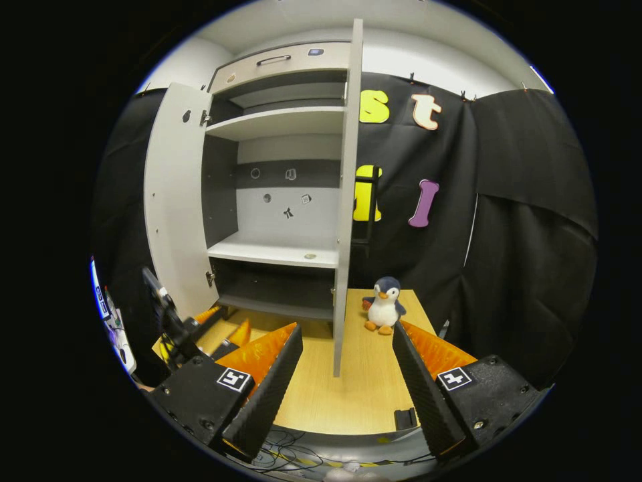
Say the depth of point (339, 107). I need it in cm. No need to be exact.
About 39 cm.

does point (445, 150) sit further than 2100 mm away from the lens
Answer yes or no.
No.

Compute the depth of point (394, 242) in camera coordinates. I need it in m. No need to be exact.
About 1.15 m.

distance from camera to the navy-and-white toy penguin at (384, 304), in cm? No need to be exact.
About 66 cm.

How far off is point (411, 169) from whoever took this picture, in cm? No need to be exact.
About 100 cm.

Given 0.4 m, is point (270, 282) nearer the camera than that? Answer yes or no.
No.

